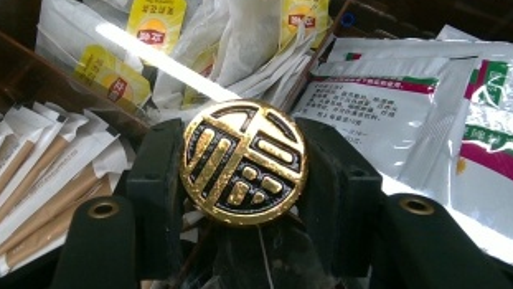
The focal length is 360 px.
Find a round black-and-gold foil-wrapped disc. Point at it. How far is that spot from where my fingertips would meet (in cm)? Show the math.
Where the fingertips would meet: at (237, 141), depth: about 11.2 cm
Round black-and-gold foil-wrapped disc: at (243, 164), depth: about 8.6 cm
Forward = object depth - fingertip depth = 8.6 - 11.2 = -2.6 cm
Right of the fingertips: about -0.1 cm
Down from the fingertips: about 0.4 cm
Straight-line distance = sqrt(forward^2 + right^2 + down^2) = sqrt((-2.6)^2 + (-0.1)^2 + 0.4^2) = 2.6 cm
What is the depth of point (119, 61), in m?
0.149
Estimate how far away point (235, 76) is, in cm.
14.4
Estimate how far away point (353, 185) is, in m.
0.069
